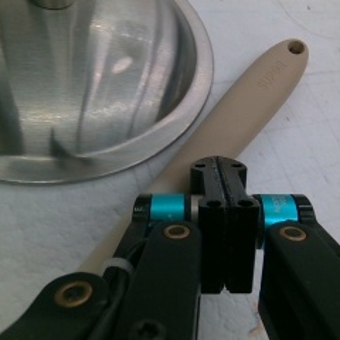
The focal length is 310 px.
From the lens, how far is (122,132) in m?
0.12

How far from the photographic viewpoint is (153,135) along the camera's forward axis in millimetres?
127

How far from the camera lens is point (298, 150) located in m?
0.14

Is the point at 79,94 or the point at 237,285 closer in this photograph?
the point at 237,285

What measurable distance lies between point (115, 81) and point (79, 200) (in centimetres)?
5.6

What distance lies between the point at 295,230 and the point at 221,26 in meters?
0.14

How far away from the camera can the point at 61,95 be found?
4.90 inches

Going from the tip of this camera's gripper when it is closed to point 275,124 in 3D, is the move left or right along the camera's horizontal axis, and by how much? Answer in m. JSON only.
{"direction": "right", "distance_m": 0.036}

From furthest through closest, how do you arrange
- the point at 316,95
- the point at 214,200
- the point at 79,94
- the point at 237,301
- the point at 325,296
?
the point at 316,95 → the point at 79,94 → the point at 237,301 → the point at 214,200 → the point at 325,296

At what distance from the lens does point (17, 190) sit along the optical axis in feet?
0.35

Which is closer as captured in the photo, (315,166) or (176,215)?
(176,215)

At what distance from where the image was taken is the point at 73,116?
0.403 feet

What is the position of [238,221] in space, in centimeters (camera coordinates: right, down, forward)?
(1.6, 1.2, 7.3)

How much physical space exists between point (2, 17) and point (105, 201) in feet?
0.27

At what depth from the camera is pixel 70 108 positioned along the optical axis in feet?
0.41

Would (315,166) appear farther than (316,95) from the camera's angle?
No

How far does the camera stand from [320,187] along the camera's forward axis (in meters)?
0.14

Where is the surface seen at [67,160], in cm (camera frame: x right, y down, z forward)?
(-3.7, -0.3, 11.3)

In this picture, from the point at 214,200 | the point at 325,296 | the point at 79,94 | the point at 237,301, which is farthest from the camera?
the point at 79,94

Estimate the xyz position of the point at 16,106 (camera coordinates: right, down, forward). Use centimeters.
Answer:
(-5.6, -2.3, 11.4)

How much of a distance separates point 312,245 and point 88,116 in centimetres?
9.6

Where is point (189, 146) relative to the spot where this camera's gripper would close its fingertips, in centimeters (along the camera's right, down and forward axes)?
(-0.8, -1.6, 0.0)

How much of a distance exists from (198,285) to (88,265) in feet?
0.15

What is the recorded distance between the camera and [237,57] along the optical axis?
16.3 cm

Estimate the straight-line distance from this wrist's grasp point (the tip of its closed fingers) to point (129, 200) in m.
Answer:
0.03

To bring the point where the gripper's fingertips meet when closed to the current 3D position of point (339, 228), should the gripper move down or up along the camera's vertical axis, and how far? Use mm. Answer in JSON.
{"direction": "down", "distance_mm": 18}
